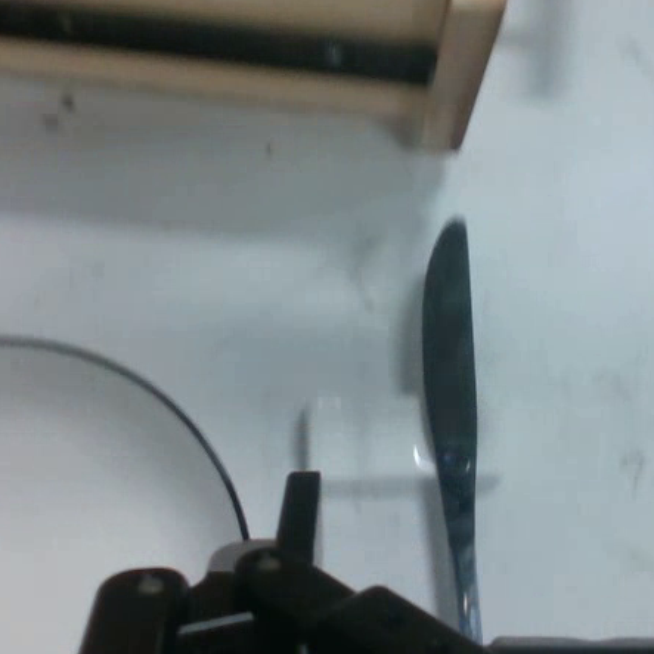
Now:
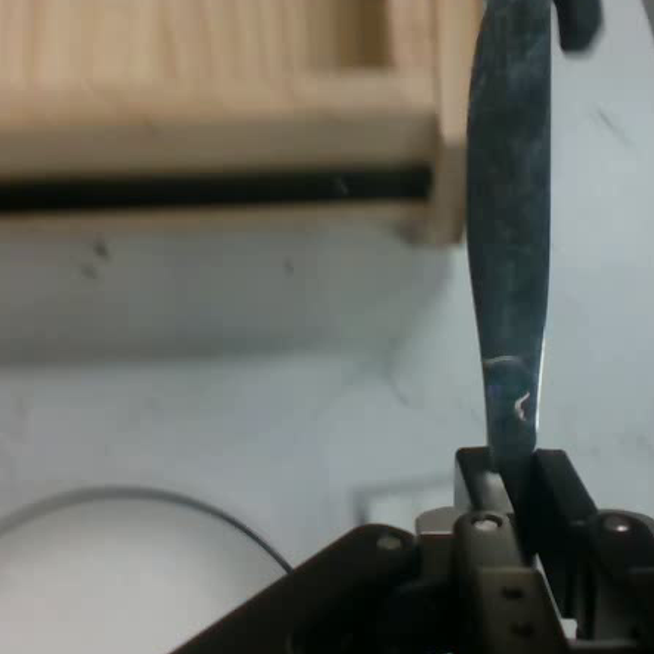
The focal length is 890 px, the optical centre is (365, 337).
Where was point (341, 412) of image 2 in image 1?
[300, 310]
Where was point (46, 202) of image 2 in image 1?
[5, 18]
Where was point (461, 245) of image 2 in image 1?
[458, 153]
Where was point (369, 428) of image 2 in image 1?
[328, 331]
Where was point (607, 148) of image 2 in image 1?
[629, 75]
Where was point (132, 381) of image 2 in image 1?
[79, 245]
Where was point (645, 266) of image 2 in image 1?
[651, 203]
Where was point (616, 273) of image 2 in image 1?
[618, 207]
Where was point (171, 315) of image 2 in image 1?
[133, 181]
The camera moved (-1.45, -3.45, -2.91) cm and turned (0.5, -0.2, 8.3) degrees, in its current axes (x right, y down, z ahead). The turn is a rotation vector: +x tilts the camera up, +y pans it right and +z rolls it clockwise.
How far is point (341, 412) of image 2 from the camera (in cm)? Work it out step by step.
Match in image 1: (300, 310)
Lens distortion: small
With the camera's turn undone = (300, 310) rotated by (-0.5, 0.2, -8.3) degrees = (300, 327)
Shift in y = 327 - 412 = -85 px
Pixels from centre = 327 - 337 = -10 px
Depth = (focal length × move down - pixels from centre × move ahead) / shift = (890 × (-3.45) - (-10) × (-2.91)) / (-85) = (-3070.5 - 29.1) / (-85) = -3099.6 / (-85) = 36.5 cm
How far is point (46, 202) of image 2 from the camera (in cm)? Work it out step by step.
Match in image 1: (5, 18)
Lens distortion: small
With the camera's turn undone = (5, 18) rotated by (-0.5, 0.2, -8.3) degrees = (-32, 82)
Shift in y = 82 - 202 = -120 px
Pixels from centre = 82 - 337 = -255 px
Depth = (focal length × move down - pixels from centre × move ahead) / shift = (890 × (-3.45) - (-255) × (-2.91)) / (-120) = (-3070.5 - 742.05) / (-120) = -3812.55 / (-120) = 31.8 cm
